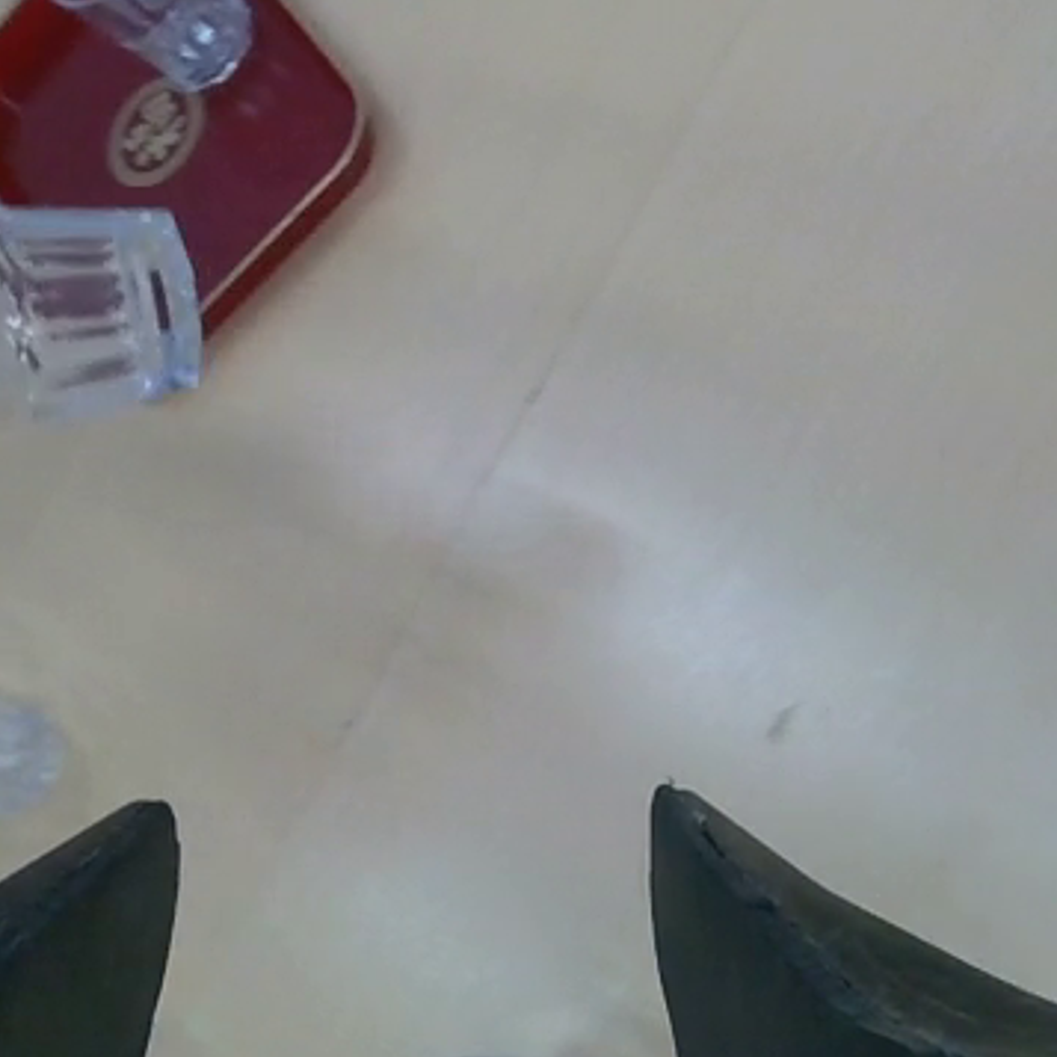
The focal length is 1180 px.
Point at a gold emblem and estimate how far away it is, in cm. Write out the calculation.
Location: (161, 119)
Edge pixels: (131, 184), (174, 89)
Apparent span = √((174 − 131)² + (184 − 89)²) = 104 px
True span ≈ 4.8 cm
Depth = focal length × true span / apparent span = 1180 × 4.8 / 104 = 54.5 cm
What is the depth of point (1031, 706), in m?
0.331
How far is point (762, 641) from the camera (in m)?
0.371
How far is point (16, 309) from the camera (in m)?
0.295
